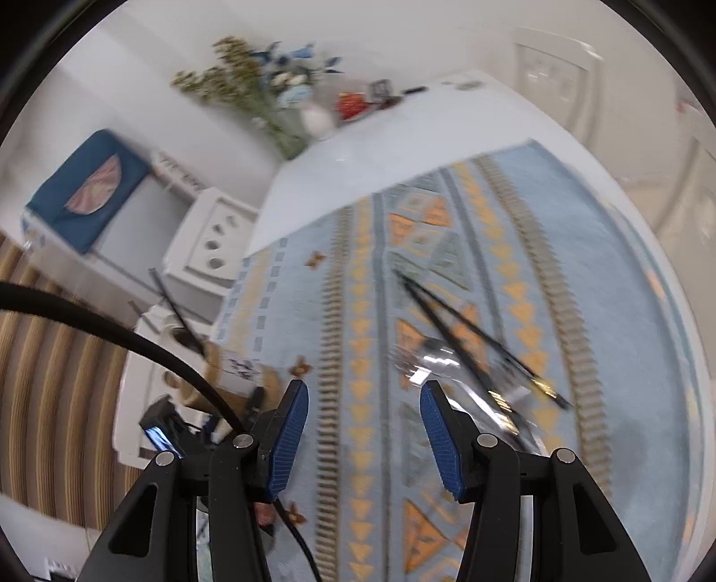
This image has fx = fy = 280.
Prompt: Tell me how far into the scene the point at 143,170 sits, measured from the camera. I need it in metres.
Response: Roughly 0.807 m from the viewpoint.

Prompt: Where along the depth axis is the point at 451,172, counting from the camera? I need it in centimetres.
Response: Close to 39.0 cm.

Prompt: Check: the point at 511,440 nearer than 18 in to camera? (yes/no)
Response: yes

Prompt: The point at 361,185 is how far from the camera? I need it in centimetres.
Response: Looks like 50.4 cm.

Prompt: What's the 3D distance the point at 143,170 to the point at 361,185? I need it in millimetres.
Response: Somewhere around 1076 mm.

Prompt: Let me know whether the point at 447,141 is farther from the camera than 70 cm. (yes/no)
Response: no

